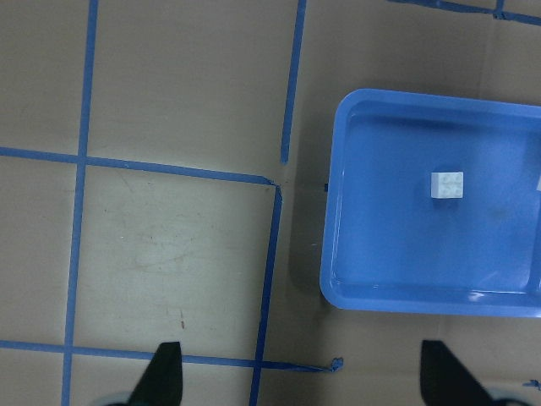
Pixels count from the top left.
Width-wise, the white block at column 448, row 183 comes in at 36 mm.
